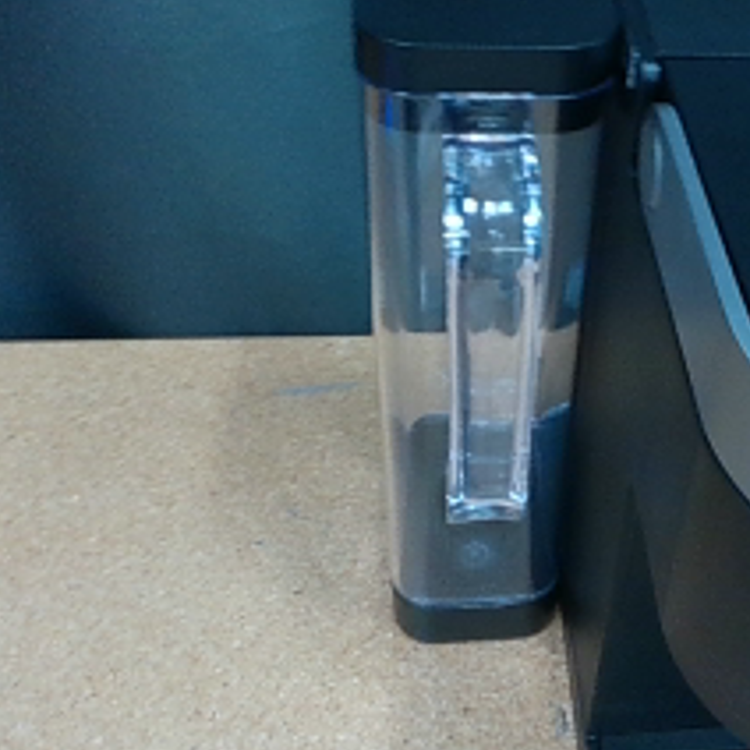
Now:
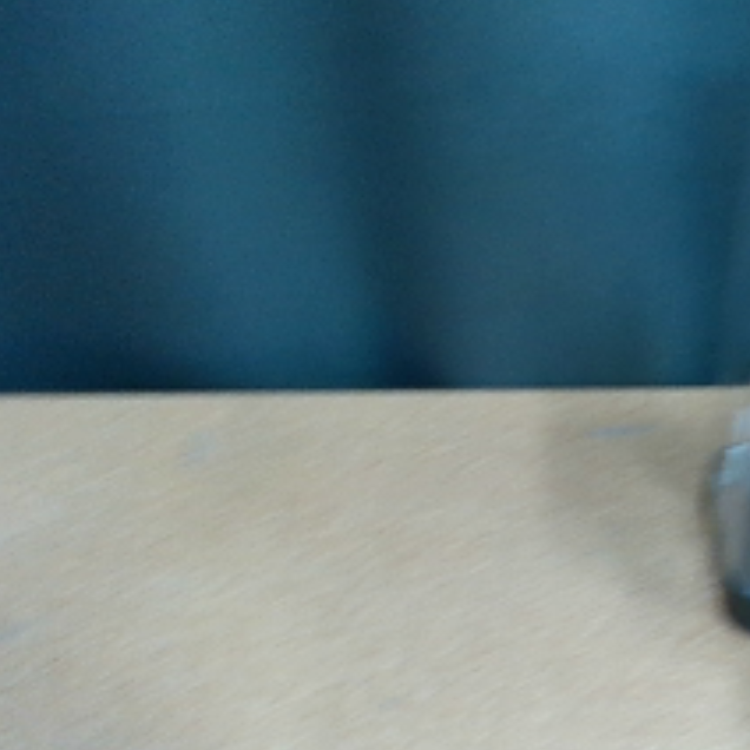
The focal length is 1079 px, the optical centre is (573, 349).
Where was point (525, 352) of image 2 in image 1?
[212, 294]
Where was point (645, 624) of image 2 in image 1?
[303, 631]
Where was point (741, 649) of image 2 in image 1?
[408, 658]
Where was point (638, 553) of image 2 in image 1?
[312, 541]
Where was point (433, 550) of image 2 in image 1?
[68, 546]
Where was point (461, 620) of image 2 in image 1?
[86, 636]
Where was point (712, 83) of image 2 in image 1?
out of view
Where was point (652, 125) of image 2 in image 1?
[320, 37]
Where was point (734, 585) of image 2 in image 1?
[399, 588]
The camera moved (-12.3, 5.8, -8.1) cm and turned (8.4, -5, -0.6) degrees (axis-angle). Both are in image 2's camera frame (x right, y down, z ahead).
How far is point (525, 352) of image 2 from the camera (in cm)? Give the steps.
Match in image 1: (212, 294)
Lens distortion: small
Without the rotation = (212, 294) rotated by (-8.4, 5, 0.6) degrees = (313, 449)
Shift in x = 313 - 525 = -212 px
Pixels from centre = 313 - 573 = -260 px
Depth = (focal length * move right - pixels from centre * move ahead) / shift = (1079 * (-12.3) - (-260) * (-8.1)) / (-212) = (-13271.7 - 2106) / (-212) = -15377.7 / (-212) = 72.5 cm
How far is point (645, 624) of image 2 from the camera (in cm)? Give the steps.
Match in image 1: (303, 631)
Lens distortion: small
Without the rotation = (303, 631) rotated by (-8.4, 5, 0.6) degrees = (386, 799)
Shift in x = 386 - 645 = -259 px
Pixels from centre = 386 - 573 = -187 px
Depth = (focal length * move right - pixels from centre * move ahead) / shift = (1079 * (-12.3) - (-187) * (-8.1)) / (-259) = (-13271.7 - 1514.7) / (-259) = -14786.4 / (-259) = 57.1 cm
